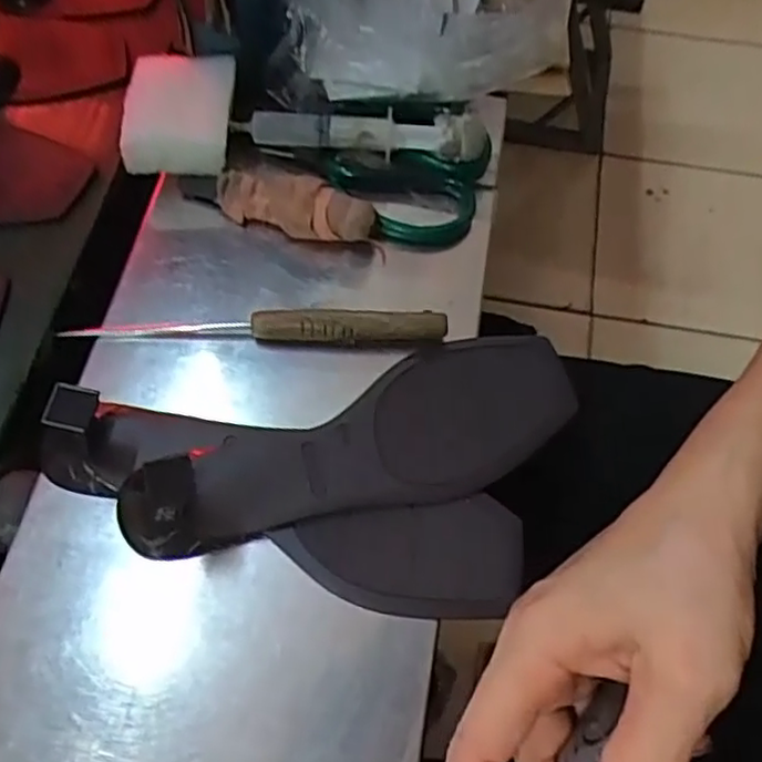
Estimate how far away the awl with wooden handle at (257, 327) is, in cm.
38.9
